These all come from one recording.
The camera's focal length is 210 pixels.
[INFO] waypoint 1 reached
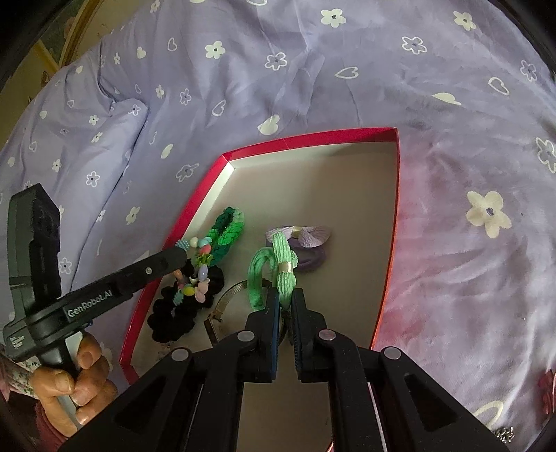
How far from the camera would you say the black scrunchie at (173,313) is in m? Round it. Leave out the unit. 0.16
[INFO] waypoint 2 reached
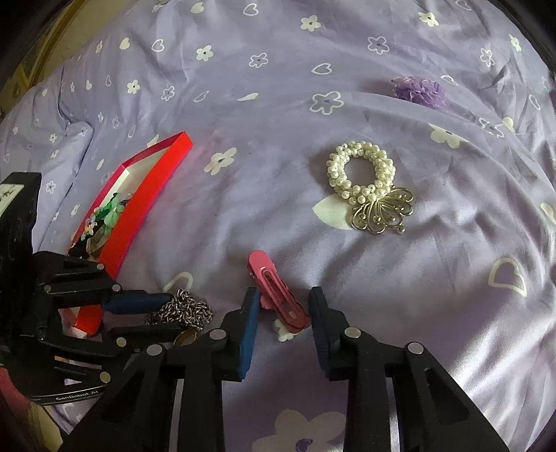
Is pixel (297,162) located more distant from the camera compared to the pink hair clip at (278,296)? Yes.
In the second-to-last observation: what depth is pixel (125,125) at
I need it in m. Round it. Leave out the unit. 0.43
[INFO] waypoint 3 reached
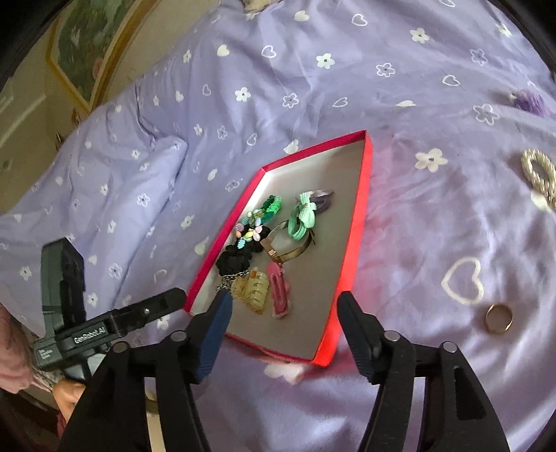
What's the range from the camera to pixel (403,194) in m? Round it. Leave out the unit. 0.19
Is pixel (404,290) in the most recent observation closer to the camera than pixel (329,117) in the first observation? Yes.
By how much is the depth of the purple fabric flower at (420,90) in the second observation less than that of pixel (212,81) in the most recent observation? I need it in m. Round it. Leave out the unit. 0.30
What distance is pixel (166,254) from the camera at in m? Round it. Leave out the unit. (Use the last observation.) 0.43
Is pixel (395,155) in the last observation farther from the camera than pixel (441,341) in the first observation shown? Yes.
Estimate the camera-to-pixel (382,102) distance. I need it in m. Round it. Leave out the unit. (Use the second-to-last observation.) 0.19
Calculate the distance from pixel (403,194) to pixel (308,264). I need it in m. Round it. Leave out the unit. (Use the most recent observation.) 0.12
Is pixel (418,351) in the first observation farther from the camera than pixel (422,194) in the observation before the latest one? No.
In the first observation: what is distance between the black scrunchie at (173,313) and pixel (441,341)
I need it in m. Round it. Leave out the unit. 0.20
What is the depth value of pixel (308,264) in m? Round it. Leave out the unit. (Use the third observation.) 0.21
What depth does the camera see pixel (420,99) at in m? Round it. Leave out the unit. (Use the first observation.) 0.16
